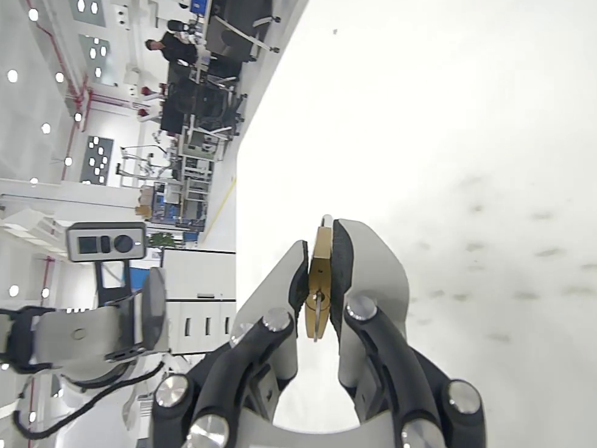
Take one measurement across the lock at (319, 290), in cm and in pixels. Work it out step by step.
True span ≈ 4.6 cm
Edges: (313, 338), (327, 227)
Apparent span = √((327 − 313)² + (338 − 227)²) = 112 px
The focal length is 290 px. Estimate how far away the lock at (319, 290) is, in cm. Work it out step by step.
Distance = focal length × true span ÷ apparent span = 290 × 4.6 ÷ 112 = 11.9 cm
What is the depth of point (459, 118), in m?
0.13
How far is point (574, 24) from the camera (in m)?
0.09
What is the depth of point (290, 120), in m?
0.33
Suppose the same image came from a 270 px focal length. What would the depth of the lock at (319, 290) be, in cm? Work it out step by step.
Distance = focal length × true span ÷ apparent span = 270 × 4.6 ÷ 112 = 11.1 cm
